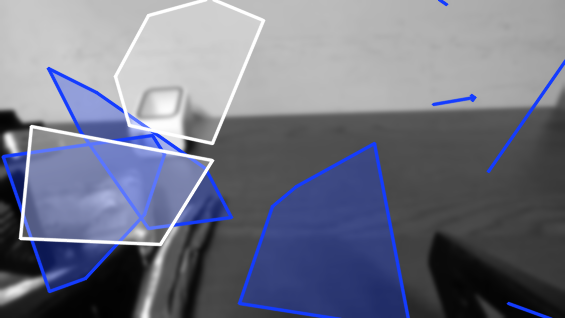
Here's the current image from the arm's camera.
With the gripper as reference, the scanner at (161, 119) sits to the left.
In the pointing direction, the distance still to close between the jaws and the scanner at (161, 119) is thirty-seven centimetres.
